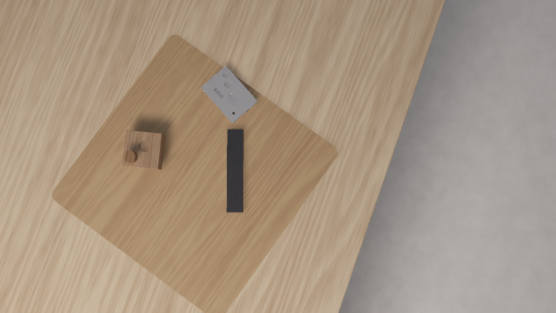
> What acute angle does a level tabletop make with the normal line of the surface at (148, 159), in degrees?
90°.
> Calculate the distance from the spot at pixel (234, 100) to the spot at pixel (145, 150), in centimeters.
20.4 centimeters.
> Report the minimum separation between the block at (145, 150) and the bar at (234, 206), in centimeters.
12.6 centimeters.
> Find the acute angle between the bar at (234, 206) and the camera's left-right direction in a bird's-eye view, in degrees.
90°.
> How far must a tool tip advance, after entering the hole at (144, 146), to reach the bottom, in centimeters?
0.4 centimeters.
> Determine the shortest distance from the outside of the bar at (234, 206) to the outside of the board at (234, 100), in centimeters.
1.1 centimeters.
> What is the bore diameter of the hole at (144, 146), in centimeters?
2.3 centimeters.
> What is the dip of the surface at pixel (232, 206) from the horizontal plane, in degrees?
0°.
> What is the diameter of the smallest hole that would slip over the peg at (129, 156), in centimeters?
2.4 centimeters.
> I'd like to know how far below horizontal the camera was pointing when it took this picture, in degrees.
86°.
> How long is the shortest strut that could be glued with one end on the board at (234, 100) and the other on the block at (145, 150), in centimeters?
11.7 centimeters.
